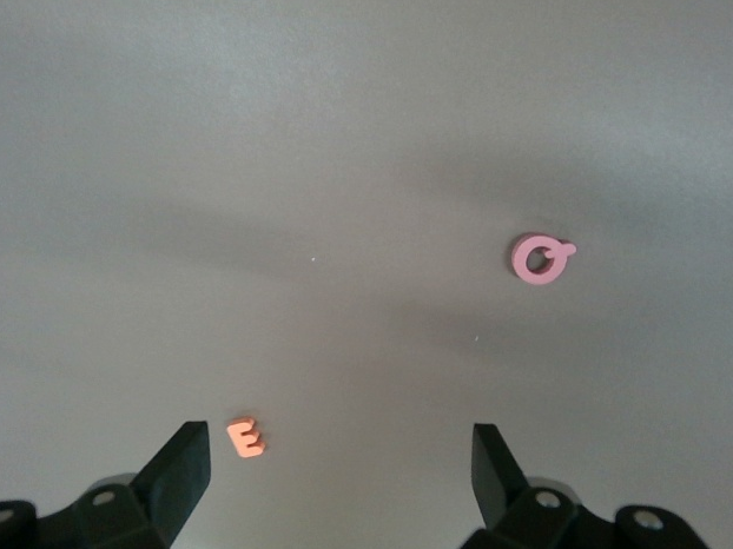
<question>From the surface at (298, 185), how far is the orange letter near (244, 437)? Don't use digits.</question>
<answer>twenty centimetres</answer>
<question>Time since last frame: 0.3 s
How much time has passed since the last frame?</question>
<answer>0.3 seconds</answer>
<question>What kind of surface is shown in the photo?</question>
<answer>It is a plain, smooth grey surface.</answer>
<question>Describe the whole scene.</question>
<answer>Two small letter shapes lie far apart on a bare grey surface, an orange E near the bottom and a pink Q towards the right. The black fingers of a gripper reach in from the bottom left and bottom right corners. Soft shadows fall across the surface.</answer>
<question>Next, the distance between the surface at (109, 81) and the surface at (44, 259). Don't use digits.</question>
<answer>fourteen centimetres</answer>
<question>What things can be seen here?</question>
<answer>A pink letter Q, an orange letter E and two black gripper fingers are in view.</answer>
